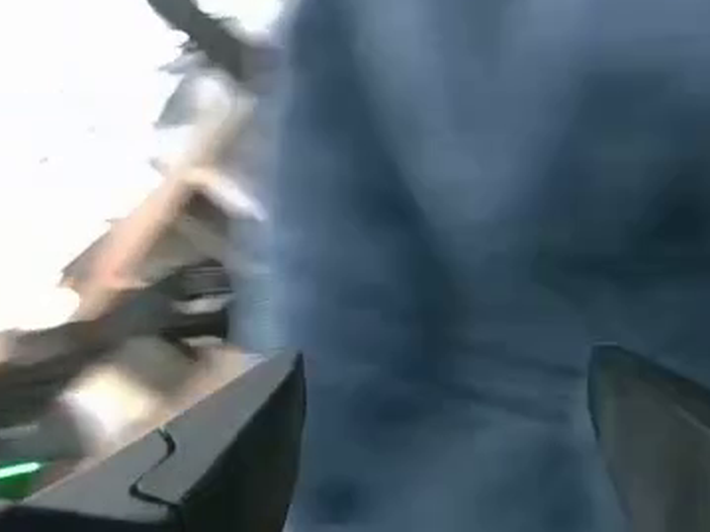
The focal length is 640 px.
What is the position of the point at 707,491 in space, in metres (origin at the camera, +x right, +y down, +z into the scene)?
(0.041, 0.026, 0.072)

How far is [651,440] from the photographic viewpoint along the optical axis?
0.084 metres

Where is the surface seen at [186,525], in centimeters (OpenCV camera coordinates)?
(-1.6, 2.4, 6.0)

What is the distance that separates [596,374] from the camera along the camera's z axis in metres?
0.101

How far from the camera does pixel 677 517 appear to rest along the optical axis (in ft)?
0.257

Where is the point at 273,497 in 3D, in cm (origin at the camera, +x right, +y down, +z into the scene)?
(-1.1, 3.1, 8.7)

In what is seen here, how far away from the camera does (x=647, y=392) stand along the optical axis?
0.084m

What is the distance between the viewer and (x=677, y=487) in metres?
0.078

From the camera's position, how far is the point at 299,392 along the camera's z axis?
0.324ft

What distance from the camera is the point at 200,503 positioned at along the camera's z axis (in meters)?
0.063

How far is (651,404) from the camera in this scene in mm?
83

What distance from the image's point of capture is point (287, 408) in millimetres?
92
